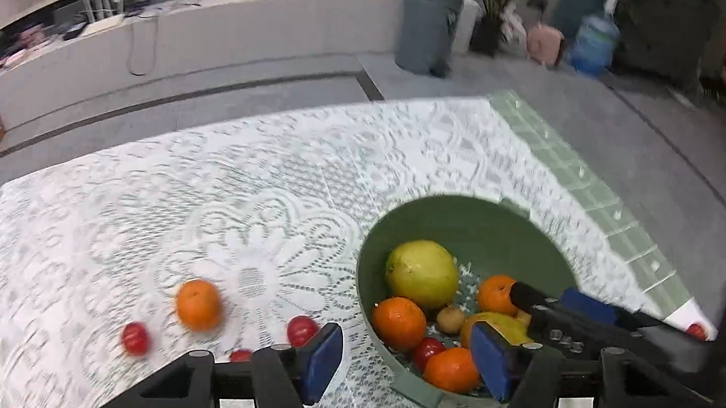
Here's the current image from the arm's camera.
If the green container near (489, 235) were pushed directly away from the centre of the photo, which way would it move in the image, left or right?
right

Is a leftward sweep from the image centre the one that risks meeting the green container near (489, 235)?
no

